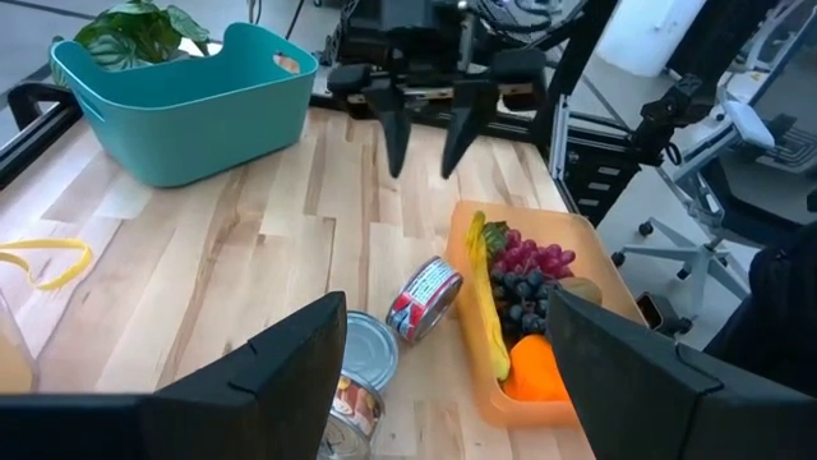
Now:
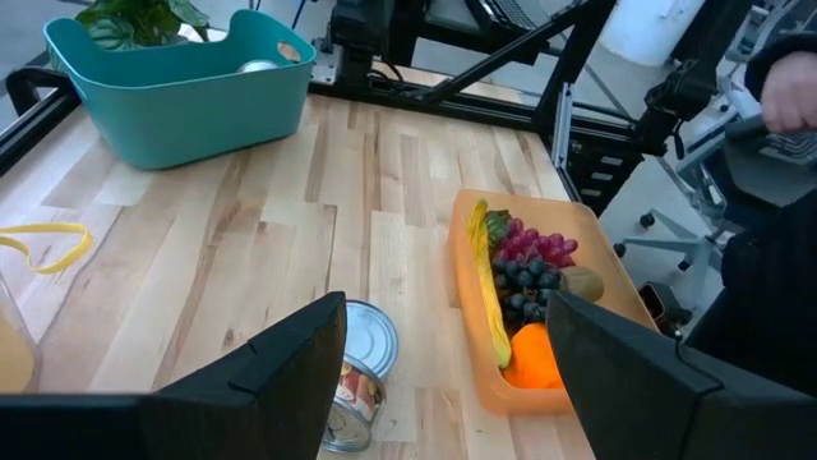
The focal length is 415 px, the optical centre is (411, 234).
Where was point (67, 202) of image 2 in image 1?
[66, 216]
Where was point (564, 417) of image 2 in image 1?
[563, 429]
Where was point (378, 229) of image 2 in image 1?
[376, 241]
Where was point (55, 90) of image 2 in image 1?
[57, 104]
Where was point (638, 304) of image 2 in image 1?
[637, 314]
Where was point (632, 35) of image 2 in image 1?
[627, 46]
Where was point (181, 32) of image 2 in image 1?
[182, 46]
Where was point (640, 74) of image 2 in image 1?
[635, 84]
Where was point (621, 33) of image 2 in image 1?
[616, 44]
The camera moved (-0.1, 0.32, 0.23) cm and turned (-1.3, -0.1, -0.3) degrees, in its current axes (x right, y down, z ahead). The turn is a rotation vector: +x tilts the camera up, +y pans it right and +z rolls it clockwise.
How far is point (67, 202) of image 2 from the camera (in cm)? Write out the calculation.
Same point in image 1: (66, 216)
Lens distortion: small
Without the rotation = (66, 216) rotated by (1.3, 0.1, 0.3) degrees = (67, 205)
Parallax in y = 205 - 202 = 3 px, too small to triangulate
Estimated depth ≈ 43.9 cm
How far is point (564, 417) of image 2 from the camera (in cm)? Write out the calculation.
Same point in image 1: (563, 429)
Lens distortion: small
Without the rotation = (563, 429) rotated by (1.3, 0.1, 0.3) degrees = (561, 419)
Parallax in x = 561 - 564 = -3 px, too small to triangulate
Estimated depth ≈ 39.5 cm
